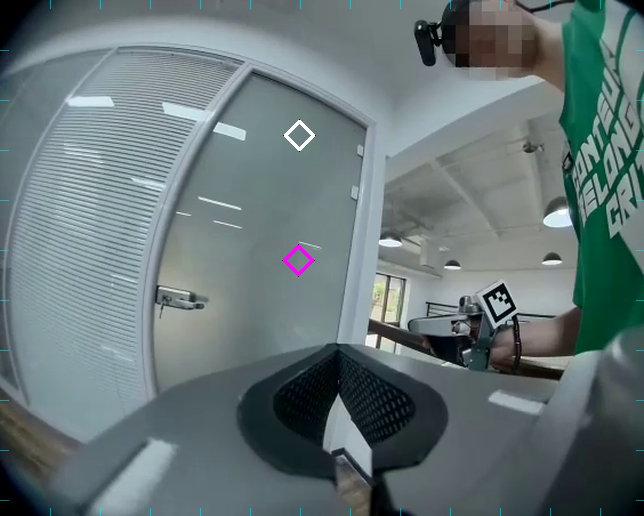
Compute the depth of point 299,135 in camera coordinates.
About 79.6 centimeters.

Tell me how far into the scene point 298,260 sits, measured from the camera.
77.6 centimeters or so.

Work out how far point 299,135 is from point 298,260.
Approximately 65.4 centimeters.

